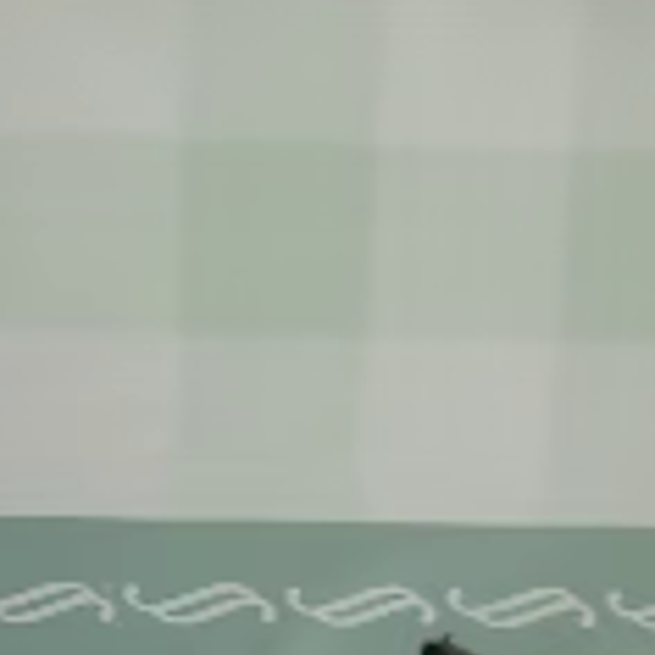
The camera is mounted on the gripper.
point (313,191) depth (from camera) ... 28cm
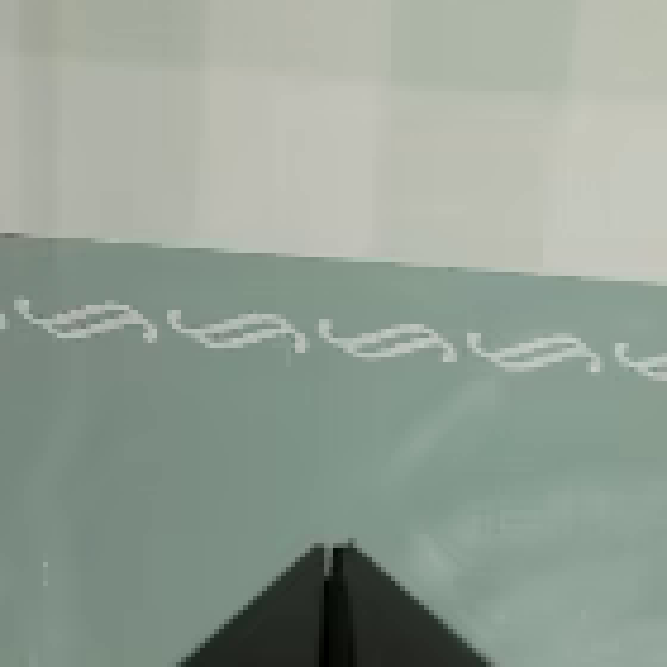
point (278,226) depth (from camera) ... 26cm
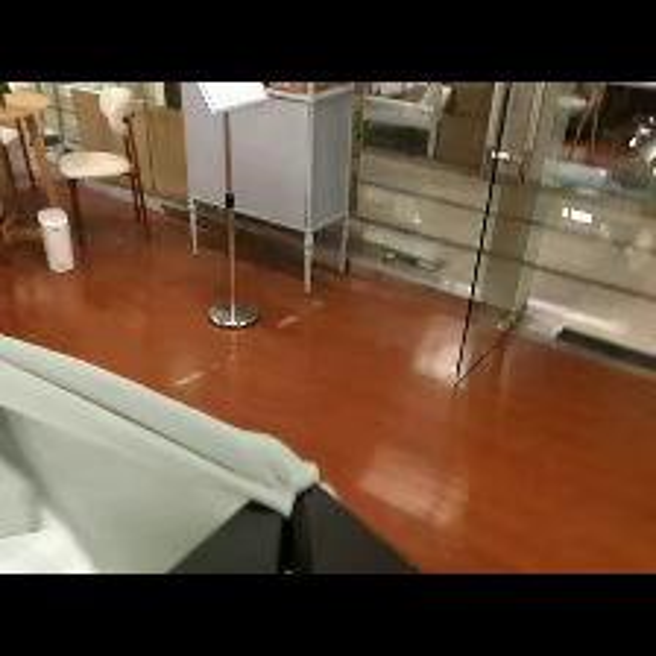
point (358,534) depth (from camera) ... 15cm
